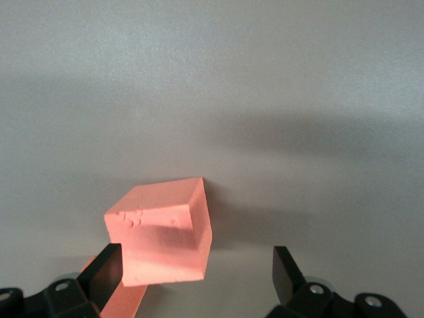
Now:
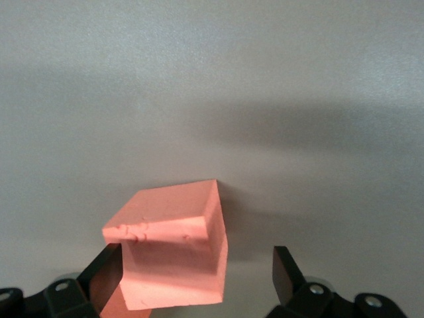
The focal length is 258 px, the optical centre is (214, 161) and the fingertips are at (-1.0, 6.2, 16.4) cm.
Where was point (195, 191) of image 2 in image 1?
[183, 185]
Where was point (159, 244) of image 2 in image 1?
[151, 228]
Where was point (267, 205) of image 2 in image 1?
[247, 199]
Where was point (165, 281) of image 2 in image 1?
[156, 260]
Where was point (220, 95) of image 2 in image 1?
[206, 104]
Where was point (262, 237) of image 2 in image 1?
[242, 227]
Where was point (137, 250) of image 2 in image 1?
[133, 233]
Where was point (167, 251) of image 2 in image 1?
[157, 234]
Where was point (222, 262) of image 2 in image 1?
[206, 246]
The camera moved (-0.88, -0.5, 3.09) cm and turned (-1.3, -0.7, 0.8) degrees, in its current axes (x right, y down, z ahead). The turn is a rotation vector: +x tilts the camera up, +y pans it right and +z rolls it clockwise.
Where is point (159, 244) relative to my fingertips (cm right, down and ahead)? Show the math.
Match in image 1: (151, 228)
Lens distortion: small
Without the rotation = (151, 228) rotated by (1.3, 0.7, -0.8) degrees = (156, 222)
Shift in y = 222 − 244 = -22 px
Pixels from centre = 222 − 161 = 61 px
Depth = (focal length × move down − pixels from centre × move ahead) / shift = (258 × (-0.5) − 61 × 3.09) / (-22) = (-129 − 188.49) / (-22) = -317.49 / (-22) = 14.4 cm
Right of the camera = (x − centre x) × depth / focal length = (159 − 214) × 14.4 / 258 = -3.1 cm
Down from the camera = (y − centre y) × depth / focal length = (244 − 161) × 14.4 / 258 = 4.6 cm
Offset = (right, down, depth) − fingertips = (-3.1, 4.6, 14.4) − (-1.0, 6.2, 16.4) = (-2.1, -1.6, -2.0) cm
Would the fingertips close on that exact spot? maybe
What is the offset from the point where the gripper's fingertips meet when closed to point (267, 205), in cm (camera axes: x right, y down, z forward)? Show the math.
Match in image 1: (247, 199)
Lens distortion: small, but the point shifts too little to triangulate reliably
Estimated depth ≈ 19.5 cm
Right of the camera = (x − centre x) × depth / focal length = (267 − 214) × 19.5 / 258 = 4.0 cm
Down from the camera = (y − centre y) × depth / focal length = (205 − 161) × 19.5 / 258 = 3.3 cm
Offset = (right, down, depth) − fingertips = (4.0, 3.3, 19.5) − (-1.0, 6.2, 16.4) = (5.0, -2.9, 3.1) cm
Would the fingertips close on that exact spot? no
